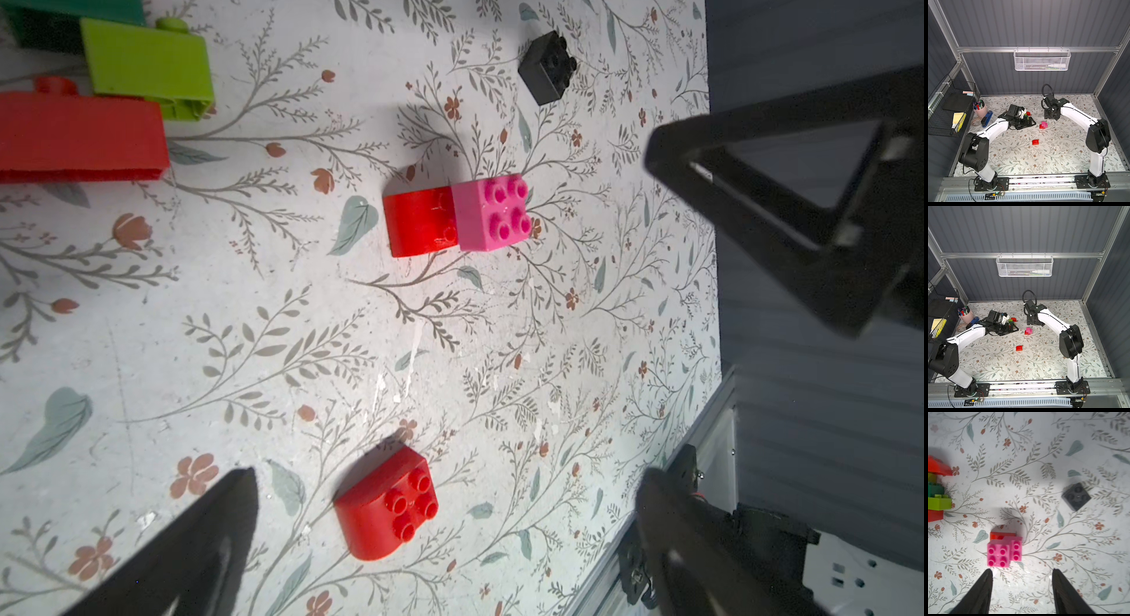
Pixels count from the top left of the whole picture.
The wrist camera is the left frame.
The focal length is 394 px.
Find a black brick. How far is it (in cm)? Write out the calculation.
Location: (549, 67)
Edges: (533, 40), (562, 95)
Size in the image = √((562 - 533)² + (95 - 40)²) = 62 px
True size ≈ 4.2 cm
Distance from the camera = focal length × true size / size in the image = 394 × 4.2 / 62 = 26.7 cm
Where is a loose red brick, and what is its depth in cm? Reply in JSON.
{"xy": [386, 505], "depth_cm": 19.8}
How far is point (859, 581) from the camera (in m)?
0.329
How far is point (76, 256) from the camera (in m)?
0.135
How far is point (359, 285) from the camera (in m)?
0.205
